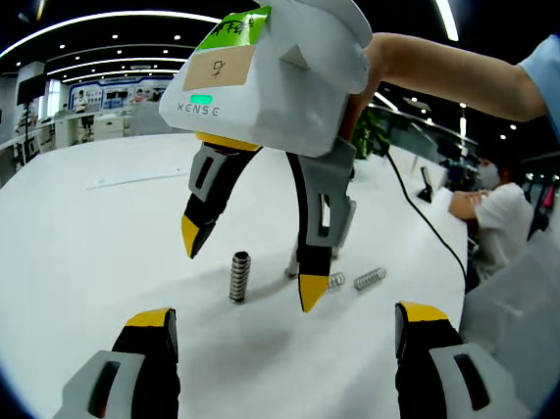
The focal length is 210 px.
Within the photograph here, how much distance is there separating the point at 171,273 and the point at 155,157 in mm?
478

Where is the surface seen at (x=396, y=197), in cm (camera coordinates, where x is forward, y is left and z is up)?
(63.7, -40.1, 4.4)

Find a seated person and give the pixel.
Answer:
[495, 221]

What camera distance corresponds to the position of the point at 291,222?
34.6cm

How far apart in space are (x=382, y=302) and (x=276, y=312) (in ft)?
0.437

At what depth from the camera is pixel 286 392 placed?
0.367 feet

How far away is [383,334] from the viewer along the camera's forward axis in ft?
0.558

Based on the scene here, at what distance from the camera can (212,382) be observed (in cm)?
10.8

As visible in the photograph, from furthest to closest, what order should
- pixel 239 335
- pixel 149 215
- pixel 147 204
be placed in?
pixel 147 204 → pixel 149 215 → pixel 239 335

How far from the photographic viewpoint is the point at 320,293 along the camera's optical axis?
140 millimetres

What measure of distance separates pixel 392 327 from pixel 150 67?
6.887 metres

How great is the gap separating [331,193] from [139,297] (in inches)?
7.72

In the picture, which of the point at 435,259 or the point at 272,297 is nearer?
the point at 272,297

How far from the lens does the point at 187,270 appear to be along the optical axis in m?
0.206

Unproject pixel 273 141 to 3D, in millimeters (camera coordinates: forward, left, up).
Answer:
(63, 2, 21)

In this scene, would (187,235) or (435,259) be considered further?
(435,259)

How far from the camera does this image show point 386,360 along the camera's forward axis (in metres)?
0.140

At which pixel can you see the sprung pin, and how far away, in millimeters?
[240,276], 167 millimeters

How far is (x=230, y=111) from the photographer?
54 millimetres
